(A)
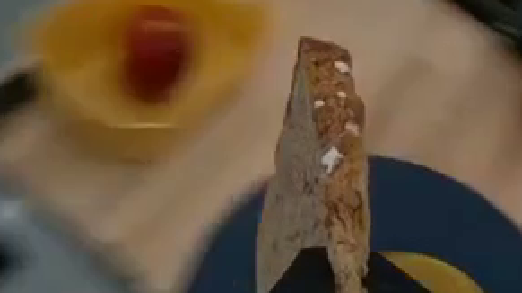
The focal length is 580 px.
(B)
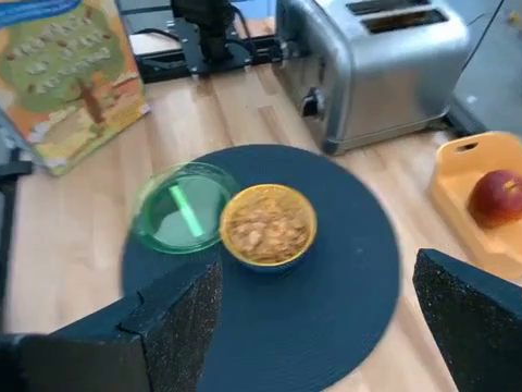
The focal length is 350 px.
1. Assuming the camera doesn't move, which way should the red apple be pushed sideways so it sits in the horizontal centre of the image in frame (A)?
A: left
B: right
B: right
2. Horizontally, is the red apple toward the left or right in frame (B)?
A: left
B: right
B: right
